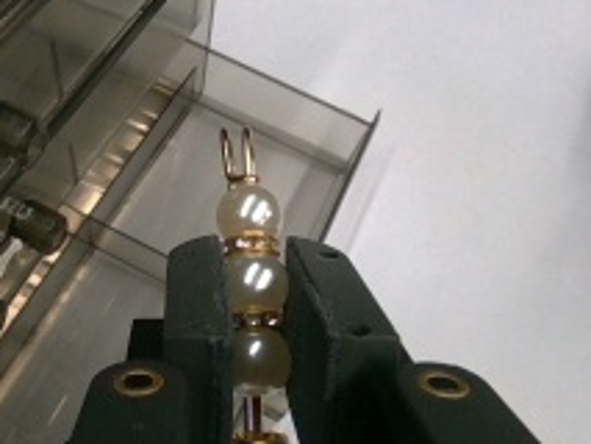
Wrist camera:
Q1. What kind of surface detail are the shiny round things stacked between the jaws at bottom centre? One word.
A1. Pearls

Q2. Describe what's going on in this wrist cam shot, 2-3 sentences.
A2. A dark two-jaw gripper is holding an upright piece made of three pearly beads with gold-coloured rings between them and two thin wire loops at the top. Behind it on the left is a clear plastic tray or drawer with some dark cylindrical parts and a metallic strip near the edge of the frame. The right side is a plain white surface.

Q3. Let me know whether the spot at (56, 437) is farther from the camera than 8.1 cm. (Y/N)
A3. Y

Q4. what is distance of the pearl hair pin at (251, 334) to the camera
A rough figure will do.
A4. 9 cm

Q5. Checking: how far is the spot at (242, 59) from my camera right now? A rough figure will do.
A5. 25 cm

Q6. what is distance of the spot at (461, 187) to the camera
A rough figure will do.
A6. 24 cm

